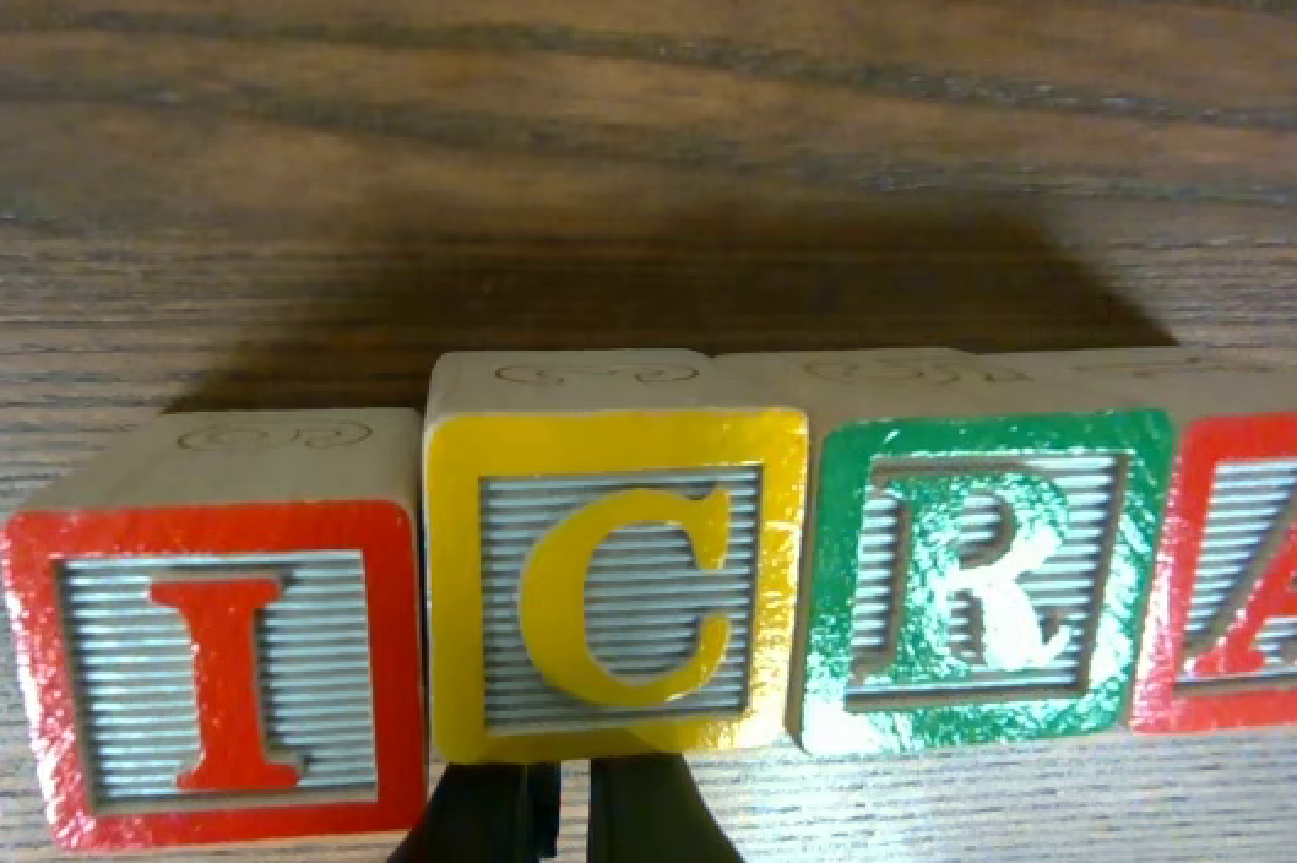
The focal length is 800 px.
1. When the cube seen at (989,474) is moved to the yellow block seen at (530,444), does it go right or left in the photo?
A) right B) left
B)
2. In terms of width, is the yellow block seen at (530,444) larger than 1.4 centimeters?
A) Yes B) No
A)
